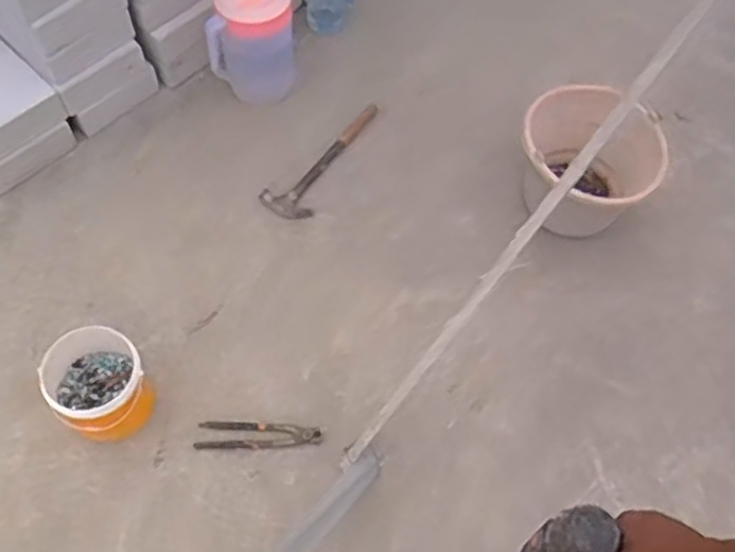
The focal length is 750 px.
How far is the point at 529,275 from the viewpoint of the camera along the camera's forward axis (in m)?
1.541

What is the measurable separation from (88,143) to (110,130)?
0.061 m

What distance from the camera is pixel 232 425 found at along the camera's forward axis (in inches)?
53.64

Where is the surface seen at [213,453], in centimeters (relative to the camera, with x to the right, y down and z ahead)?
(-27.4, 31.7, 133.5)

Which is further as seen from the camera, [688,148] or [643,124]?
[688,148]

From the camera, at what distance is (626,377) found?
147.1 centimetres

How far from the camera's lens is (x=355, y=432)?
136.3cm

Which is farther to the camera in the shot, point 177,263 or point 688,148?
point 688,148

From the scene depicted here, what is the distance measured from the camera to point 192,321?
1.472m

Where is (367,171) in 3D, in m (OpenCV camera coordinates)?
(0.000, -0.229, 1.654)

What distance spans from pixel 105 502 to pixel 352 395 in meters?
0.471

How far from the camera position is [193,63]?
1.717 m

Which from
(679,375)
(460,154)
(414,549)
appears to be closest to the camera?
(414,549)

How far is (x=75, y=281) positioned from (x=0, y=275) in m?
0.153

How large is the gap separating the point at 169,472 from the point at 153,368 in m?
0.194

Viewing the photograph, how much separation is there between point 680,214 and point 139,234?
1.168 m

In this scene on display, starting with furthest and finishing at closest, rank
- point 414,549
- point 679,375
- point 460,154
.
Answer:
point 460,154 > point 679,375 > point 414,549

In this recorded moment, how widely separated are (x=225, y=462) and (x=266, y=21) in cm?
88.1

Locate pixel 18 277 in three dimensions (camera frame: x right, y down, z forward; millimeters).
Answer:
(-701, 3, 1505)

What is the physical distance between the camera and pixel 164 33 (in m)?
1.655

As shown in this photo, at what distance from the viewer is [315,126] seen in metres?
1.688

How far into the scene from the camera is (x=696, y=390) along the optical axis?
4.774 feet

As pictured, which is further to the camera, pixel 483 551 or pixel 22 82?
pixel 22 82
